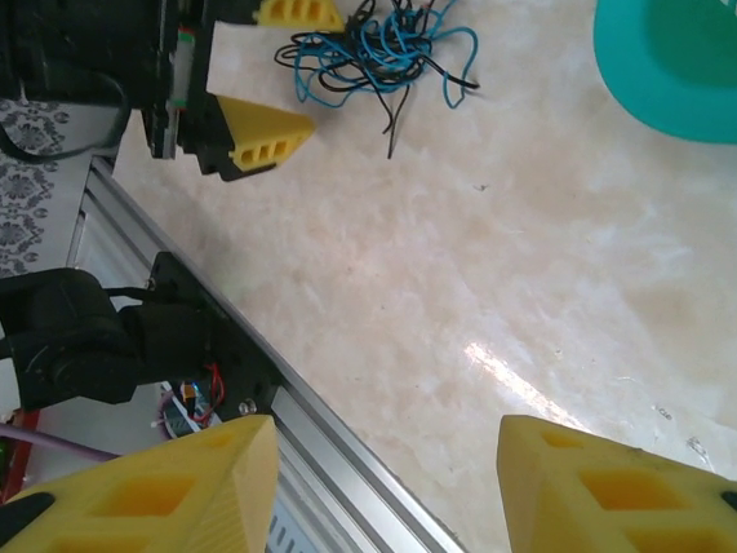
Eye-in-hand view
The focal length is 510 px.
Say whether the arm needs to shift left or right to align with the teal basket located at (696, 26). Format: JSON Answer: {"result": "right"}
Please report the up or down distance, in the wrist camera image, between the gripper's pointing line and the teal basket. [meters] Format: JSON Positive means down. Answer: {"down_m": -0.067}
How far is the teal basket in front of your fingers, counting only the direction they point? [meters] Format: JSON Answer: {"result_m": 0.089}
